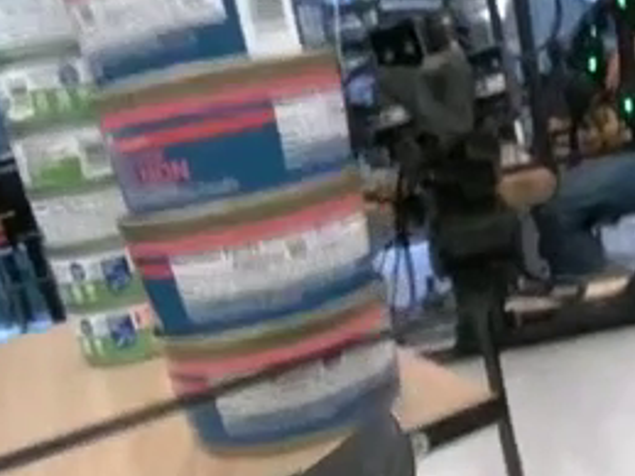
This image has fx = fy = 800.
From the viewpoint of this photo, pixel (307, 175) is 26.3 cm away.
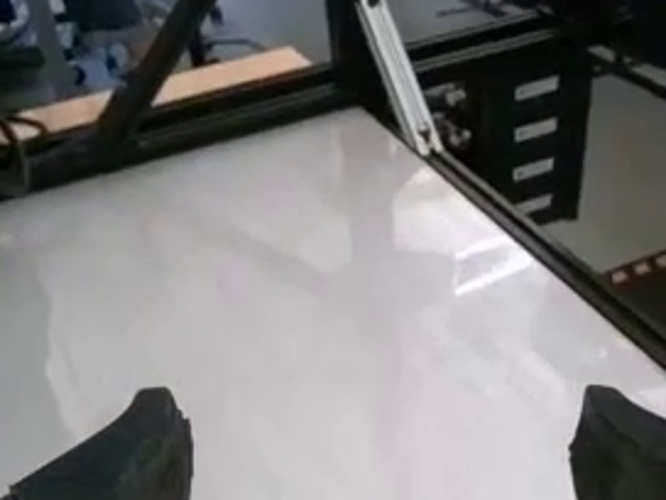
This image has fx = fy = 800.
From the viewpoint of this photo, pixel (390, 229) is 54.3 cm away.
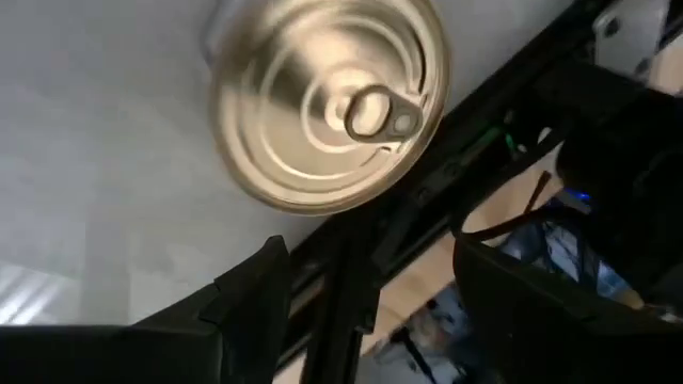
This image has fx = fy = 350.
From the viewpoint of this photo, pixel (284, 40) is 9.2 cm away.
